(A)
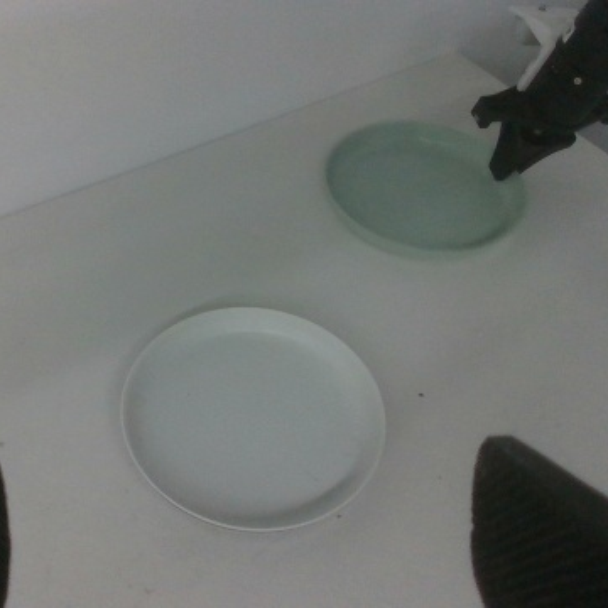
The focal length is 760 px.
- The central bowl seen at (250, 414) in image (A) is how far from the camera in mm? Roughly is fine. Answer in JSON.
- {"result_mm": 560}
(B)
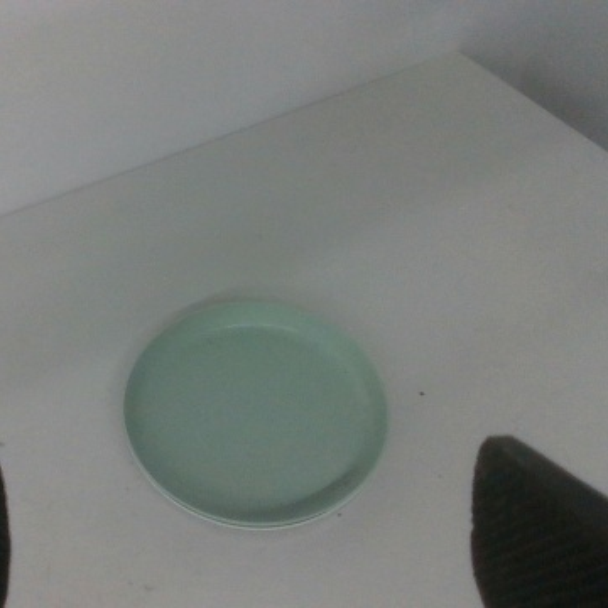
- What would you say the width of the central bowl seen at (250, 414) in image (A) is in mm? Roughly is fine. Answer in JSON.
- {"result_mm": 188}
